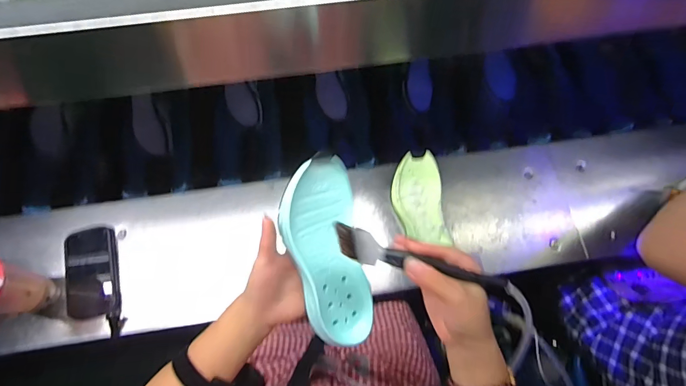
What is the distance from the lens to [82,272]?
66.4 centimetres

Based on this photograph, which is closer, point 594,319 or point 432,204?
point 432,204

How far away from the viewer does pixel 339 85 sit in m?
0.820

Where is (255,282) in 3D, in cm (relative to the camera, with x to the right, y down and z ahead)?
(-9.0, 9.2, 39.2)

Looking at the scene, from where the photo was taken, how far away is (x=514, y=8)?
2.588 ft

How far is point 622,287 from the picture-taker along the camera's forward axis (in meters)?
0.804

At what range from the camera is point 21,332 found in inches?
25.02

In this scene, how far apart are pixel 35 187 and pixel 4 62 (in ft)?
0.885

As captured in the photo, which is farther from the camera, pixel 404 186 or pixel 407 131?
pixel 407 131

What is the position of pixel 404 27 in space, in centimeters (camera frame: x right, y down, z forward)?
(11.9, -32.1, 73.9)

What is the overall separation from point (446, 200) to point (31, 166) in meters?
0.821

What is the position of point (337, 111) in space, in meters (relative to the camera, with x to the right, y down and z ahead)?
(-0.011, -0.180, 0.835)

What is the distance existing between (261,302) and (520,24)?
76.5cm

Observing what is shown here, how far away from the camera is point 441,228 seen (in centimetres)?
66.6

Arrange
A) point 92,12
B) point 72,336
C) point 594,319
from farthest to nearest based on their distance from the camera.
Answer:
point 594,319 > point 72,336 > point 92,12

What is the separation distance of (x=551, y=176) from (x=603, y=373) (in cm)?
38.7

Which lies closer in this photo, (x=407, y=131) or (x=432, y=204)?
(x=432, y=204)

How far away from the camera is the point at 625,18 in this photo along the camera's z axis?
0.761 m

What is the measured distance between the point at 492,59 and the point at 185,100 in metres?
0.668

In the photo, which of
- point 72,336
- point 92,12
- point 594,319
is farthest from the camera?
point 594,319

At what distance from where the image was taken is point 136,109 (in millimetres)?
787

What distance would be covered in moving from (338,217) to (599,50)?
728 millimetres

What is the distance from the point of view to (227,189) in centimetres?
75.5
